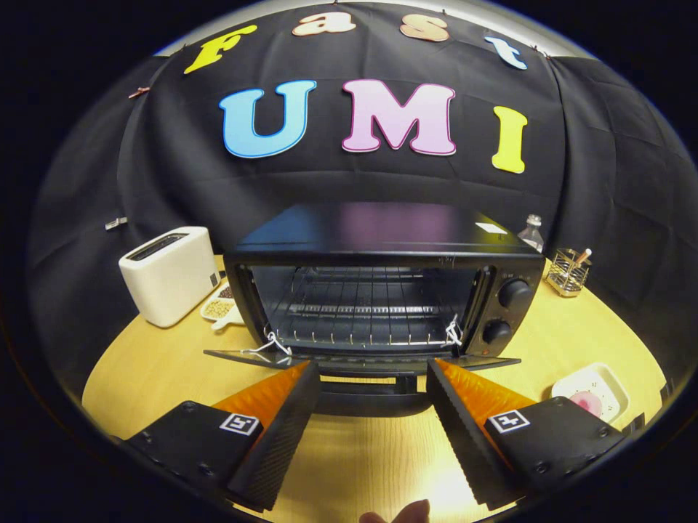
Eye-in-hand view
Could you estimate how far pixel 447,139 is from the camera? Pixel 447,139 is at a depth of 0.636 m.
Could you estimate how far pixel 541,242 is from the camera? Pixel 541,242 is at a depth of 0.372 m.
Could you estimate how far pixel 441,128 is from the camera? Pixel 441,128 is at a depth of 0.618 m.
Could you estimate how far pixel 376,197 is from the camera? Pixel 376,197 is at a depth of 0.747 m.
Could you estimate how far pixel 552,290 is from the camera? Pixel 552,290 is at a depth of 0.403 m.
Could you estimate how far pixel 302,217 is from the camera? Pixel 302,217 is at a depth of 0.339 m.
